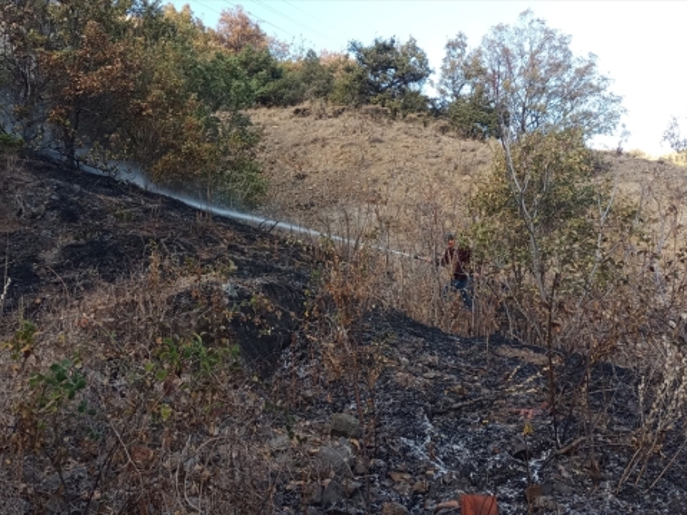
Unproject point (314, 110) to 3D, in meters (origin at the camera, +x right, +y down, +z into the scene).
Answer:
(-0.86, -4.29, 24.08)

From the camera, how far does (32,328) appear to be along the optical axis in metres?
3.04

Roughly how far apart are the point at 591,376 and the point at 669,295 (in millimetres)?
1488

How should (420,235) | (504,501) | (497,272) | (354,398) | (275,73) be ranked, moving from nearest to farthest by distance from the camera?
(504,501) → (354,398) → (497,272) → (420,235) → (275,73)

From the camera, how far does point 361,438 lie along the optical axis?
4159 millimetres

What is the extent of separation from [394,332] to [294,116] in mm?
18842

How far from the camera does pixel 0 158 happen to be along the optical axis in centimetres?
961

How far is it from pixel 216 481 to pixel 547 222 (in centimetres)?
768

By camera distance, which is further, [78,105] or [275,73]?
[275,73]

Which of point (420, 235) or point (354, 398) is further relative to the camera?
point (420, 235)

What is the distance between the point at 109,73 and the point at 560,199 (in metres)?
5.86

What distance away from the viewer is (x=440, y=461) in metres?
4.04

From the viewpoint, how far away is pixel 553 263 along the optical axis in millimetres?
5897

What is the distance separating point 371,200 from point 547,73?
21.8ft

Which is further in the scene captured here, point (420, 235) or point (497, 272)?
point (420, 235)

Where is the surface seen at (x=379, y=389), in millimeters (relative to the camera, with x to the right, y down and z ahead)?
(214, 781, 4871)

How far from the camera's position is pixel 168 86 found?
11492 mm

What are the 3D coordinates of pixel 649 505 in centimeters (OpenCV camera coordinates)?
(135, 110, 369)

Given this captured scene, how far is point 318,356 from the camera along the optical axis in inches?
207

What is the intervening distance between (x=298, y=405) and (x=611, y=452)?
169cm

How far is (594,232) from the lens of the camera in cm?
779

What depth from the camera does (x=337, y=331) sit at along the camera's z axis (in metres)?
5.00

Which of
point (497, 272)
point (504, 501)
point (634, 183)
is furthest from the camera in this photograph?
point (634, 183)
